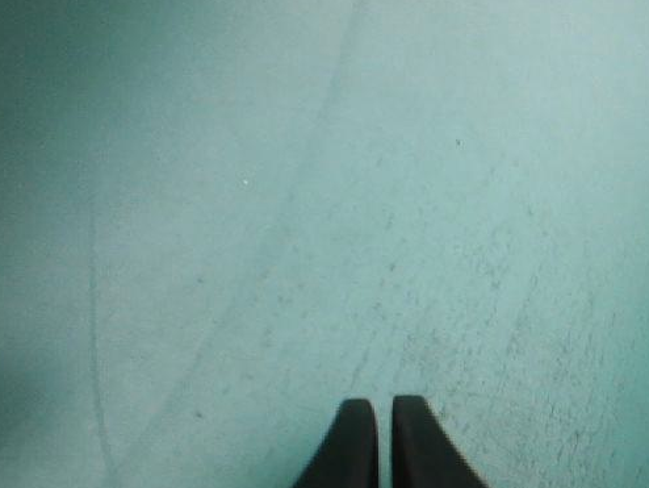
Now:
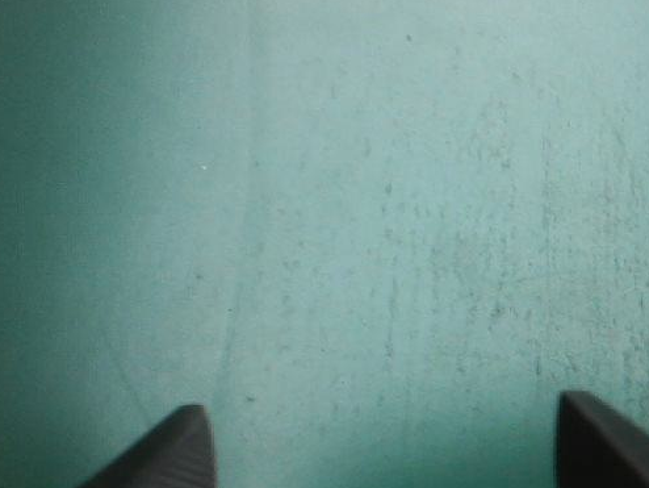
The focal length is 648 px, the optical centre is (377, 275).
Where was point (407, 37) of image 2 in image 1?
[457, 141]
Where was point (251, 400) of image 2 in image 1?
[199, 416]
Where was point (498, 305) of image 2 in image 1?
[444, 409]
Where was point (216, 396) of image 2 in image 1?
[168, 399]
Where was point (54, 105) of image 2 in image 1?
[136, 70]
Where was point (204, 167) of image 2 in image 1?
[245, 181]
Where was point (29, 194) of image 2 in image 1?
[79, 140]
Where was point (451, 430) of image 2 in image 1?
out of view
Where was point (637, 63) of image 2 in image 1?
[627, 243]
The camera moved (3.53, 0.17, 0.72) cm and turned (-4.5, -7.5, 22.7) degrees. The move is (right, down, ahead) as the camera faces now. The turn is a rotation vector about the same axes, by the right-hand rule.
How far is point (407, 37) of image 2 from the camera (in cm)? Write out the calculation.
Match in image 1: (457, 141)
Lens distortion: small
Corrected for the turn = (457, 141) rotated by (4.5, 7.5, -22.7) degrees = (474, 46)
Disparity in x = 474 − 407 = 67 px
Pixels from centre = 474 − 377 = 97 px
Depth = (focal length × move right − pixels from centre × move ahead) / disparity = (648 × 3.53 − 97 × 0.72) / 67 = (2287.44 − 69.84) / 67 = 2217.6 / 67 = 33.1 cm
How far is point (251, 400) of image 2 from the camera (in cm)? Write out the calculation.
Match in image 1: (199, 416)
Lens distortion: small
Corrected for the turn = (199, 416) rotated by (4.5, 7.5, -22.7) degrees = (343, 401)
Disparity in x = 343 − 251 = 92 px
Pixels from centre = 343 − 377 = -34 px
Depth = (focal length × move right − pixels from centre × move ahead) / disparity = (648 × 3.53 − (-34) × 0.72) / 92 = (2287.44 − (-24.48)) / 92 = 2311.92 / 92 = 25.1 cm
